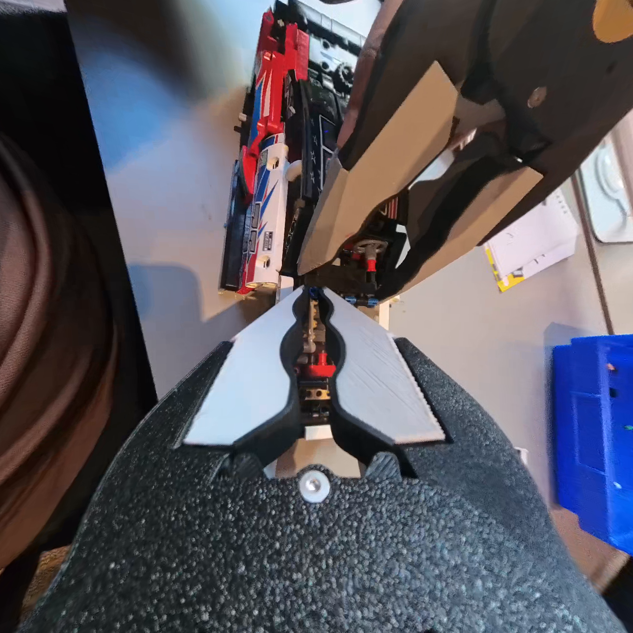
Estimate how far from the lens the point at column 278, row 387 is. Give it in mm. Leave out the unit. 78
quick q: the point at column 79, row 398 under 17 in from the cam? Yes.
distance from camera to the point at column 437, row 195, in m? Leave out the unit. 0.146
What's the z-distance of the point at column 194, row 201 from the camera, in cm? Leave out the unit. 18.7
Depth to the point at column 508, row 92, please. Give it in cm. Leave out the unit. 9.0
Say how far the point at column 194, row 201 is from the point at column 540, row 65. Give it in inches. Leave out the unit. 7.4
